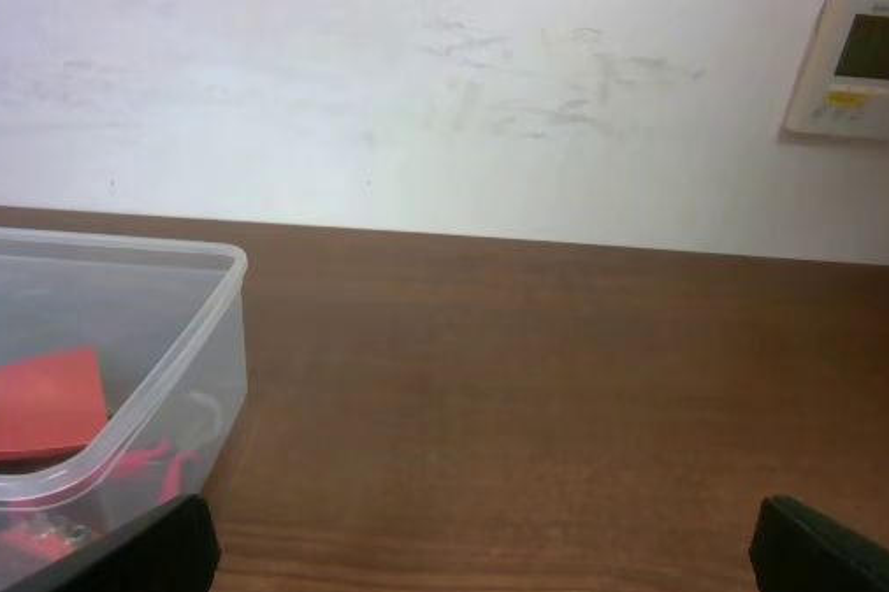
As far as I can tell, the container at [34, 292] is 338 millimeters from the camera.
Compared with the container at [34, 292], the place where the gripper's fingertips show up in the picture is lower.
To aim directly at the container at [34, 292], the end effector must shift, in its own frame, down.
